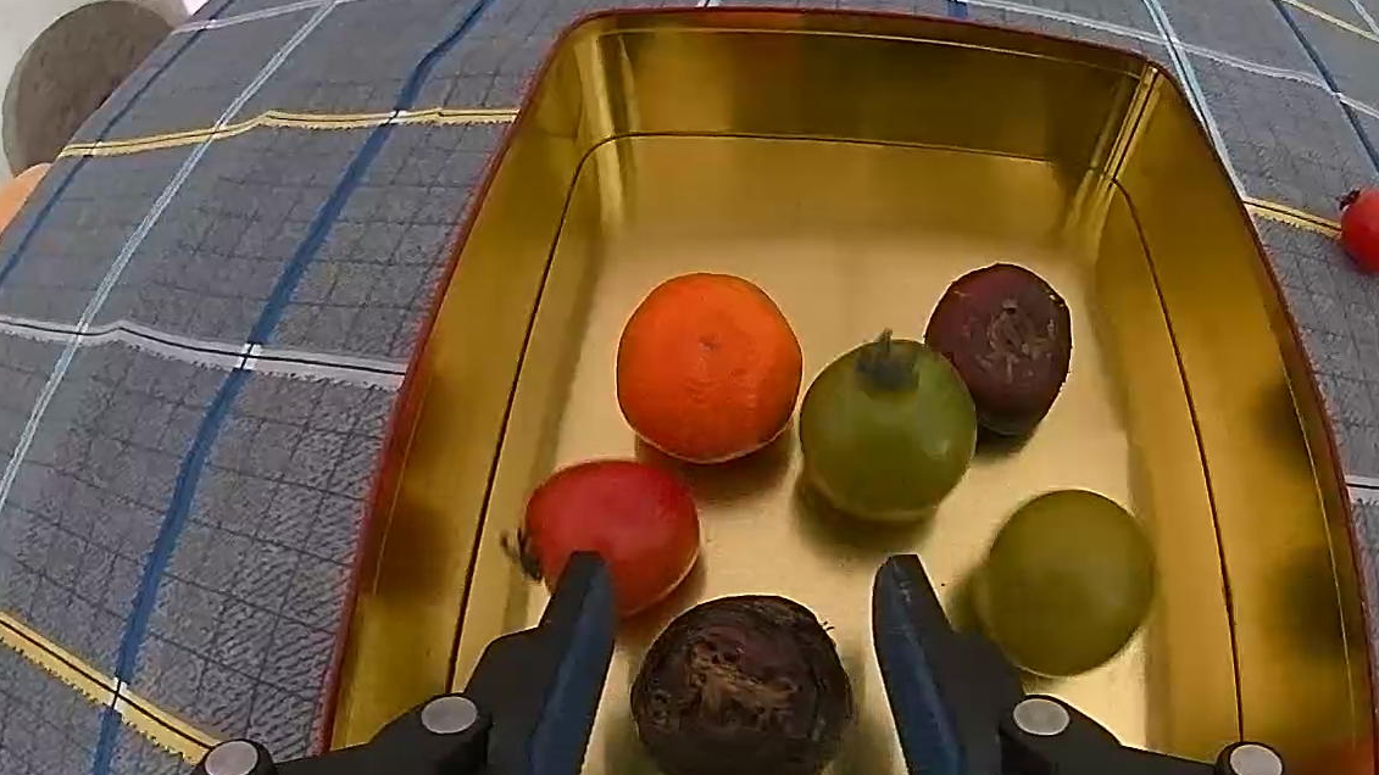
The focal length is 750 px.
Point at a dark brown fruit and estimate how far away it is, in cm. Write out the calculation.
Position in the image: (996, 325)
Edges: (965, 276), (1050, 405)
Apparent size = √((1050 − 965)² + (405 − 276)²) = 154 px
Physical size ≈ 3.6 cm
Depth = focal length × physical size / apparent size = 750 × 3.6 / 154 = 17.5 cm
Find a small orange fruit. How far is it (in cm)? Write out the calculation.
Position in the image: (706, 358)
Edges: (709, 273), (709, 462)
Apparent size = 462 − 273 = 189 px
Physical size ≈ 3.9 cm
Depth = focal length × physical size / apparent size = 750 × 3.9 / 189 = 15.5 cm
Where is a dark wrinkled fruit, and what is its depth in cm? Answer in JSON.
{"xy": [739, 700], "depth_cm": 11.6}
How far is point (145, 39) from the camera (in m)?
1.044
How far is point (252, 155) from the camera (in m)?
0.246
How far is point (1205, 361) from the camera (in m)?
0.165
